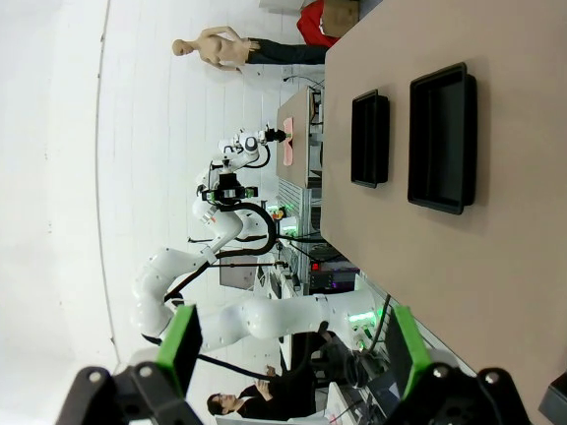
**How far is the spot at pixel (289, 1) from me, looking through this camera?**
314.3cm.

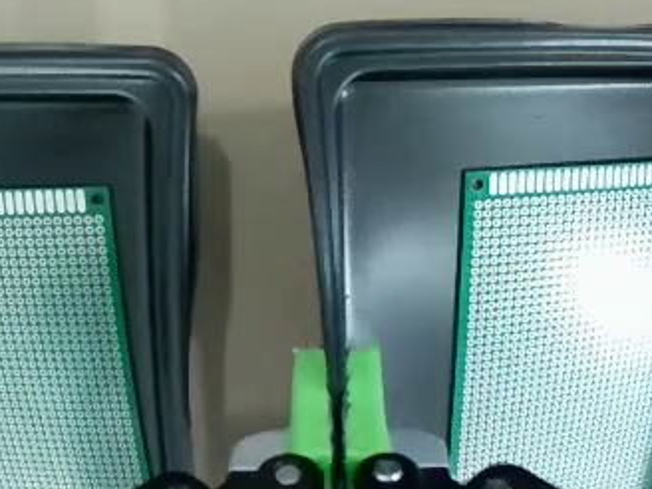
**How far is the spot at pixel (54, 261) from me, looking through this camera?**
16.5cm.

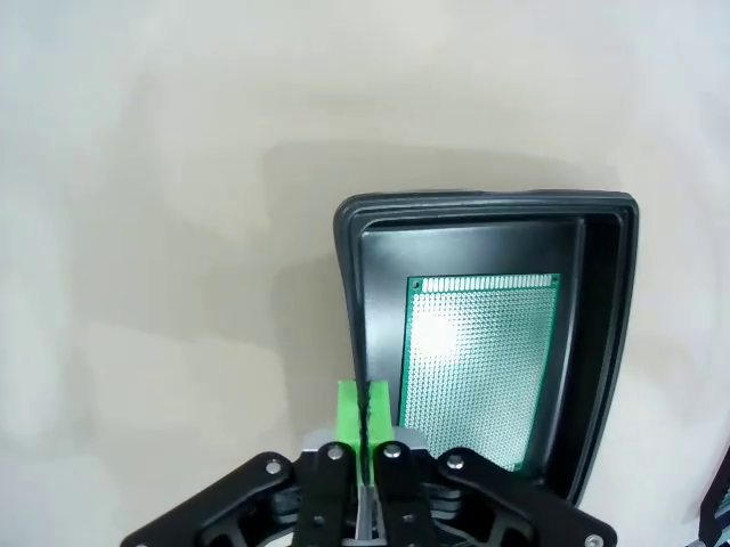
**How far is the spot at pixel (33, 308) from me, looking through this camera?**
16.7cm.

